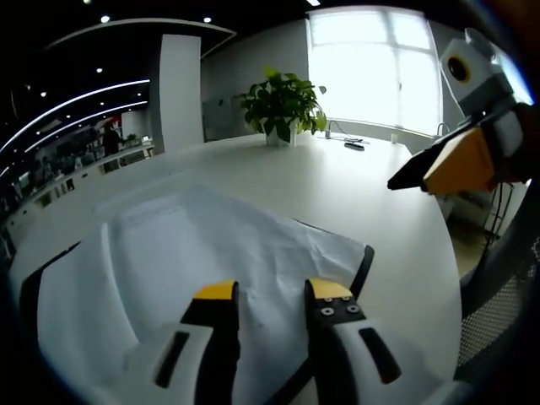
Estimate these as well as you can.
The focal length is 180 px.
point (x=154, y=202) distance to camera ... 0.25 metres
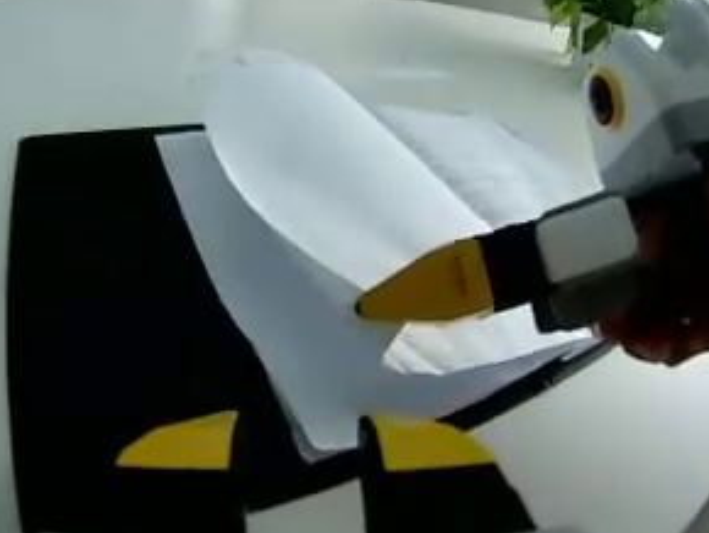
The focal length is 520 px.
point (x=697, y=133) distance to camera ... 0.15 metres
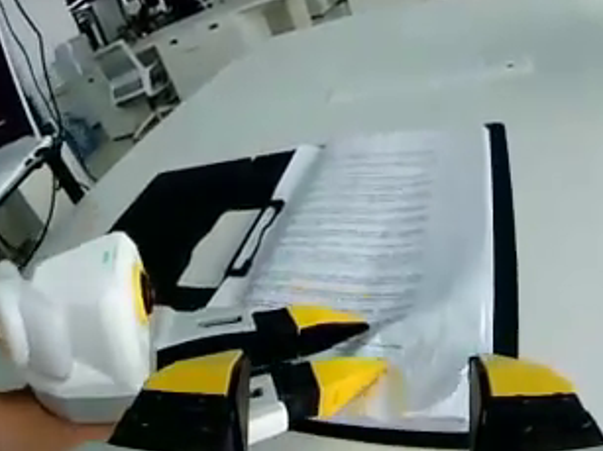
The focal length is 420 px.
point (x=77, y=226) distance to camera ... 0.59 metres
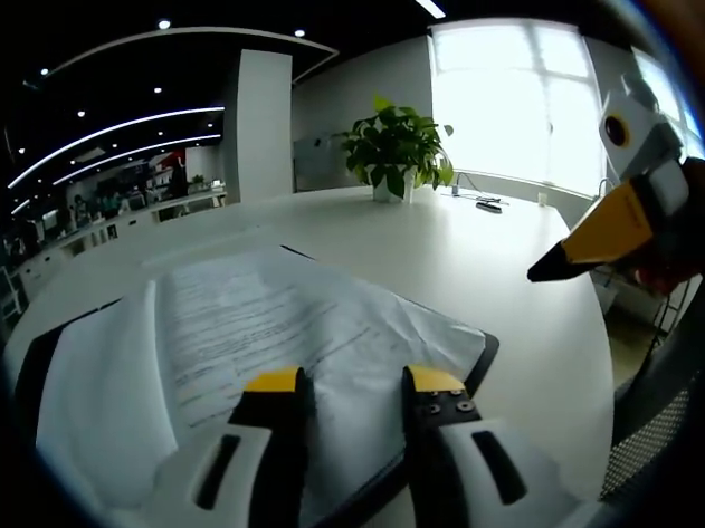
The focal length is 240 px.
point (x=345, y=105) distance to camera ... 2.67 metres
